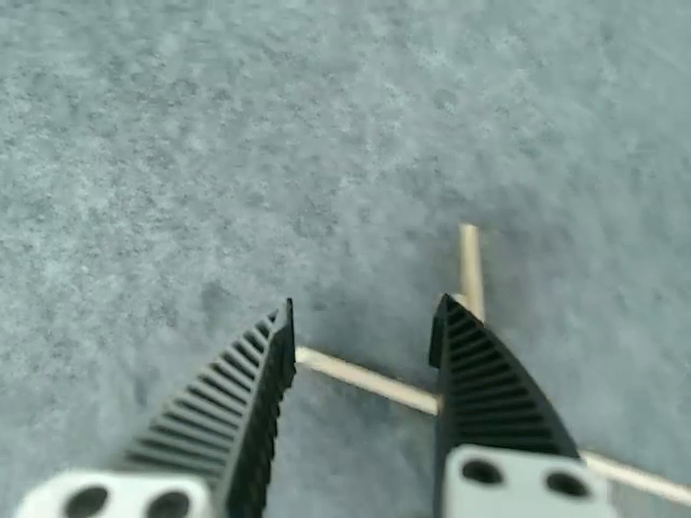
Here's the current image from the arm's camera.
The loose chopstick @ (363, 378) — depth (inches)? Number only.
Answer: 6.6
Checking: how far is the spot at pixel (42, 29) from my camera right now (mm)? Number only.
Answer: 152
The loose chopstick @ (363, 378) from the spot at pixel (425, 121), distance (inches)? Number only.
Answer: 3.8
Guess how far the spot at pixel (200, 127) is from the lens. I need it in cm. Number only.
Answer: 16.1
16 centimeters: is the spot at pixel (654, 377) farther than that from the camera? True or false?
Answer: true
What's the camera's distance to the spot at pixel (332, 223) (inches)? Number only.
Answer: 6.7
